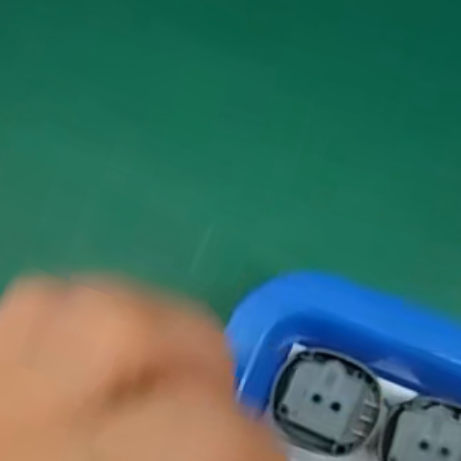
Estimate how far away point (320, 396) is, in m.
0.229
